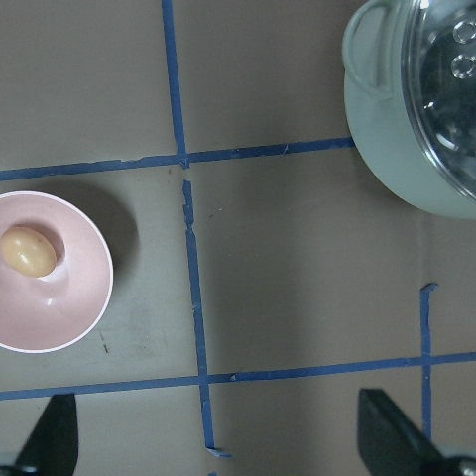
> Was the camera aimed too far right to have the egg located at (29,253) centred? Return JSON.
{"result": "yes"}
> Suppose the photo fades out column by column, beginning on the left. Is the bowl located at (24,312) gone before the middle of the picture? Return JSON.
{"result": "yes"}
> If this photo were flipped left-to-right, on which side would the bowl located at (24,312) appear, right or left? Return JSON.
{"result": "right"}
